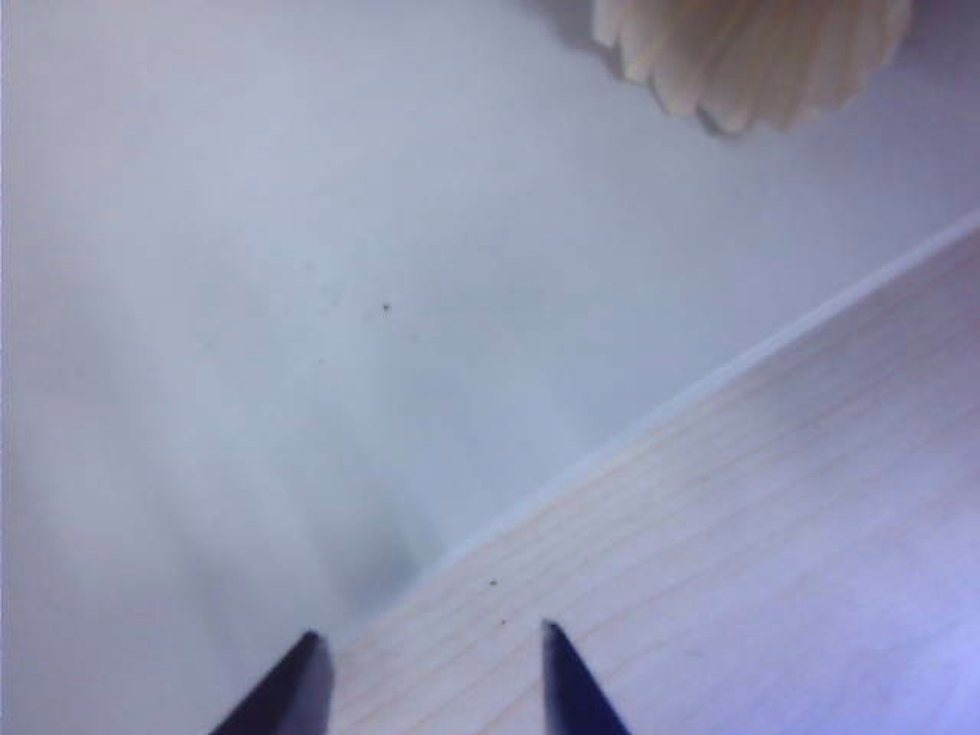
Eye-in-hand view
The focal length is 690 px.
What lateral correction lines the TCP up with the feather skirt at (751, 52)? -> Right by 6.3 centimeters
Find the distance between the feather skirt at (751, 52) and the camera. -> 15.5 centimeters
